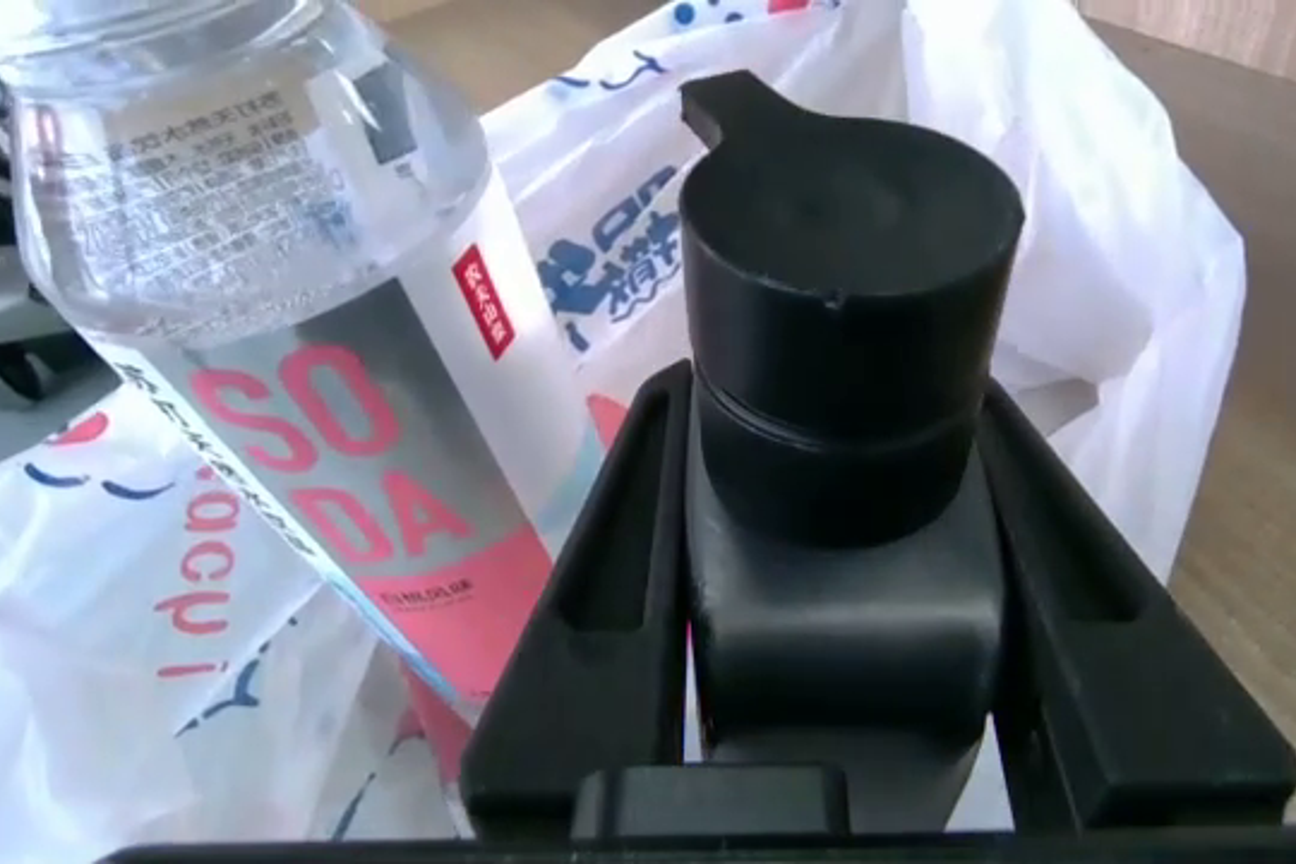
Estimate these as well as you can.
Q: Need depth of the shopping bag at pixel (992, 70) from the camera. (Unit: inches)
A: 8.5 in
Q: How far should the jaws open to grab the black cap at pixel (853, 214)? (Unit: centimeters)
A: 2.9 cm
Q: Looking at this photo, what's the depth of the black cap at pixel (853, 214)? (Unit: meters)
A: 0.072 m
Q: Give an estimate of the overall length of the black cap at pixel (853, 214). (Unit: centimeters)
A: 4.5 cm
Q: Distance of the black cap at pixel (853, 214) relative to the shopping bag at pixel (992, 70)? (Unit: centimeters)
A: 17.4 cm
